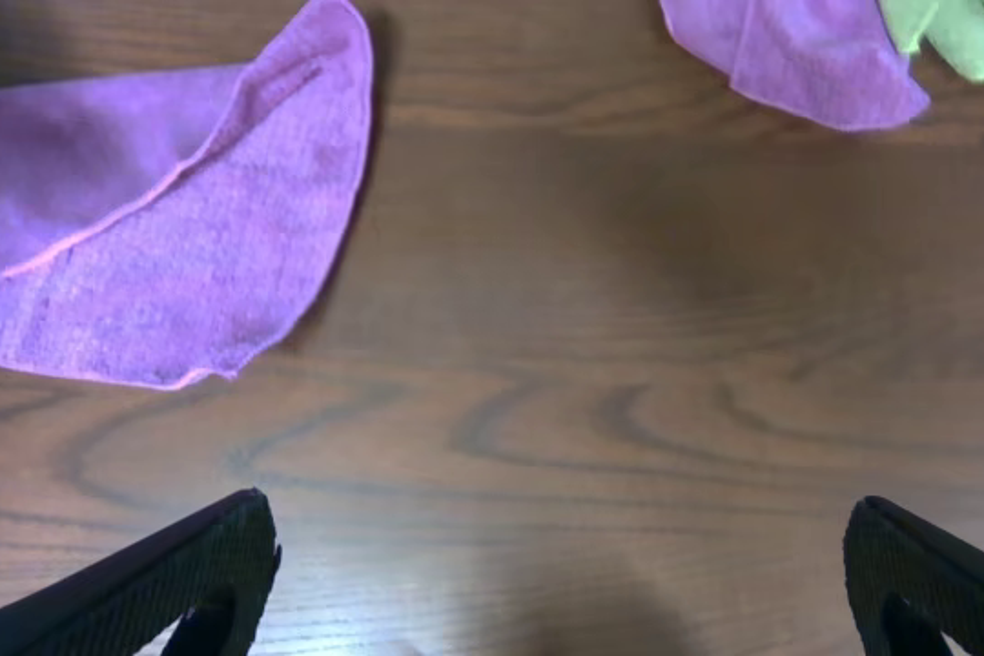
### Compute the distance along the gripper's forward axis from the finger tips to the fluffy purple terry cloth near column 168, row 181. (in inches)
12.2 in

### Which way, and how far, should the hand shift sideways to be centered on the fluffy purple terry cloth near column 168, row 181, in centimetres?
25.2 cm to the left

